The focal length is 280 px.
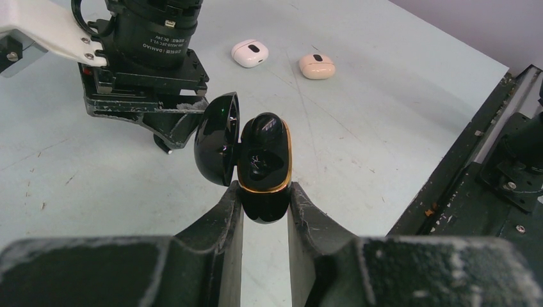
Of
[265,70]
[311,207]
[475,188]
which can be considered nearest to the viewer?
[311,207]

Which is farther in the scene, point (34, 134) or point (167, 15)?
point (34, 134)

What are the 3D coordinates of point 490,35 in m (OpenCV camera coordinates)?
(0.471, -0.258, 0.592)

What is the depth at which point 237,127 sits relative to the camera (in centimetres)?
12.8

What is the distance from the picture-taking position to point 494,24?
57.8 centimetres

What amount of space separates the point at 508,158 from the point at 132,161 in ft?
1.590

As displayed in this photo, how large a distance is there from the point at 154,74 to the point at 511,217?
42.3cm

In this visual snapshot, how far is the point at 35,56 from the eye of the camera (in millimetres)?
185

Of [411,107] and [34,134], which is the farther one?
[411,107]

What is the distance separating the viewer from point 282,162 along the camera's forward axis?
0.380 ft

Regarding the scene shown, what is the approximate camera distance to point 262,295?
0.242 m

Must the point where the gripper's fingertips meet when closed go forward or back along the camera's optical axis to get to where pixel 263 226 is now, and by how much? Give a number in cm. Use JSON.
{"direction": "forward", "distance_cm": 12.9}

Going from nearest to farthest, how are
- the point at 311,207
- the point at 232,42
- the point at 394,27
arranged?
the point at 311,207, the point at 232,42, the point at 394,27

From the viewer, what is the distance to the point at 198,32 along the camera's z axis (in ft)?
1.474

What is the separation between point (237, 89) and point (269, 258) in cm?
23.2

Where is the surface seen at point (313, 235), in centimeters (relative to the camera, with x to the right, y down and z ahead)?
(1.1, 2.3, 7.8)

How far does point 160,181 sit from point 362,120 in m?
0.279

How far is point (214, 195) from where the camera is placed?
28.9cm

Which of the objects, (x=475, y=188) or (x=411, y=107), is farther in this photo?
(x=411, y=107)

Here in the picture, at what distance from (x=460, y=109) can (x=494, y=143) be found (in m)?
0.079

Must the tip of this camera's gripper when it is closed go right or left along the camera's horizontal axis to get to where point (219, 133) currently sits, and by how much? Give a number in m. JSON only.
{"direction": "left", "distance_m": 0.019}

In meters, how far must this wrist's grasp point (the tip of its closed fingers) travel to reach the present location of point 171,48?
0.141

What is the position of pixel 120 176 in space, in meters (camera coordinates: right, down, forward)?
(-0.159, 0.023, 0.283)

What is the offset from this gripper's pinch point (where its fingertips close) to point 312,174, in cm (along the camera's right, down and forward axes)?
(4.8, 0.7, 17.5)

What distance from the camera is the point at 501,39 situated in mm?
584

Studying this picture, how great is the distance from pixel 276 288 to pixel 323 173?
140 millimetres

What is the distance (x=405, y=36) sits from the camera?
56.0cm
